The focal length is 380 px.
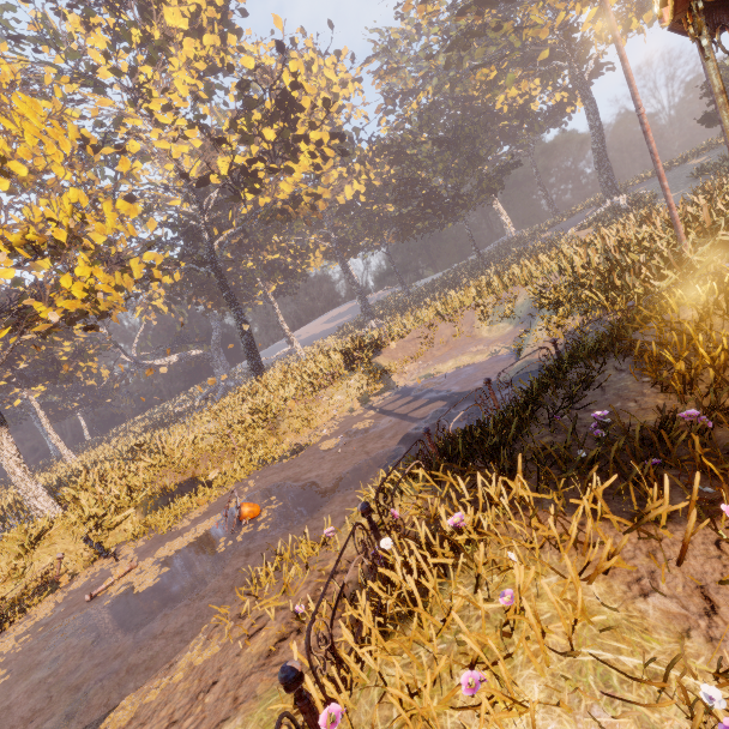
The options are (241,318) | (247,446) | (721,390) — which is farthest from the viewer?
(241,318)

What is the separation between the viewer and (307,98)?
22789 mm

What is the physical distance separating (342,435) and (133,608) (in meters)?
6.57

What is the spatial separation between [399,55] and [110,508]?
65990 mm

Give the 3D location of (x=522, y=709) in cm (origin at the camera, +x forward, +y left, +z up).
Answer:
(229, -95, -208)

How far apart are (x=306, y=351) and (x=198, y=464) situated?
43.6 meters

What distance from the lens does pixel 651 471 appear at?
10.9 ft

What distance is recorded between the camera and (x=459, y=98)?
157 feet

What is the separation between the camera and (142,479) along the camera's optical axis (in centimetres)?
1467

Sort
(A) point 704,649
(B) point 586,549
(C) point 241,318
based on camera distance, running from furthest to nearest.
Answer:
(C) point 241,318 → (B) point 586,549 → (A) point 704,649

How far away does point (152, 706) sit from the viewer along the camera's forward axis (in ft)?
15.5

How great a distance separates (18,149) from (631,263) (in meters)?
18.8

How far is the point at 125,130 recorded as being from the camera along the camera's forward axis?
19.7 meters

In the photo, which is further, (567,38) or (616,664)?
(567,38)

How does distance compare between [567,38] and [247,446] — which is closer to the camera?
[247,446]

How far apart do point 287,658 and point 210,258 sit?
2887cm

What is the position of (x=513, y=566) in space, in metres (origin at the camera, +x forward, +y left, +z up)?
(2.96, -1.16, -1.57)

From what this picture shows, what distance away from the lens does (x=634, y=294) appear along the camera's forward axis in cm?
1060

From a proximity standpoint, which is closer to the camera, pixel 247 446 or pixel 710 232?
pixel 710 232

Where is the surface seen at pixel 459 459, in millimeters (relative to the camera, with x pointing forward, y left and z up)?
(5664, -1419, -1417)

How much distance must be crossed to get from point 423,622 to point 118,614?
772 cm

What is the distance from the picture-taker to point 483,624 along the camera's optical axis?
2.78m

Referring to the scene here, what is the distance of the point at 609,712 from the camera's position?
6.90 feet
